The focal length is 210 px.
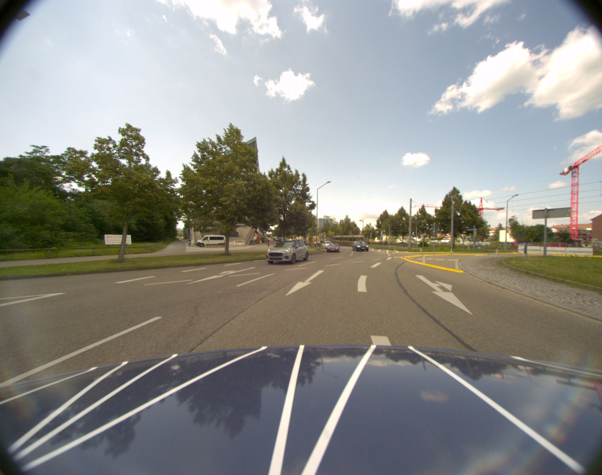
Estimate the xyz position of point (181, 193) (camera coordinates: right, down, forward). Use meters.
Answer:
(-10.43, -3.98, 18.29)

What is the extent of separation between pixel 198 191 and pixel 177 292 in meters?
15.0

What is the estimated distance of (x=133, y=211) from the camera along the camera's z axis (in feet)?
45.1

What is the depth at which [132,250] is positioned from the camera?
68.9 feet

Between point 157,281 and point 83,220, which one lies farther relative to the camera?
point 83,220

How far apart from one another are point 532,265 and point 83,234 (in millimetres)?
49092

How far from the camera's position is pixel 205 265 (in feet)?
43.8

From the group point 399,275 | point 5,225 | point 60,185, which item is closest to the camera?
point 399,275

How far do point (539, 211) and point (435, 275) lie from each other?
1630 centimetres

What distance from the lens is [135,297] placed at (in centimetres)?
623

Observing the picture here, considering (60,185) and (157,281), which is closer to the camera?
(157,281)

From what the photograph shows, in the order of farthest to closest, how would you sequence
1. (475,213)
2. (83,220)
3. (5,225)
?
(475,213) → (83,220) → (5,225)

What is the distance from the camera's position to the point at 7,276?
918 centimetres

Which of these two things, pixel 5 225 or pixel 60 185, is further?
pixel 60 185

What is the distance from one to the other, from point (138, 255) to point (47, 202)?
38.2 ft

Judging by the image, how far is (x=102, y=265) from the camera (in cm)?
1318

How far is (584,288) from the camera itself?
6.33m

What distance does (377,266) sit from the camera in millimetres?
12848

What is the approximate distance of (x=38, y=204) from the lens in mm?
20395

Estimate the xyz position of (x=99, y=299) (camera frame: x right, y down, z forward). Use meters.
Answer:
(-5.82, 1.70, 6.07)

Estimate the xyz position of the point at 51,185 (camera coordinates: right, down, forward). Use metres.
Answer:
(-39.26, -8.56, 33.14)

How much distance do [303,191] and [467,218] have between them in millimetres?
40939

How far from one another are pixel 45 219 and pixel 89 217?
18.3 meters
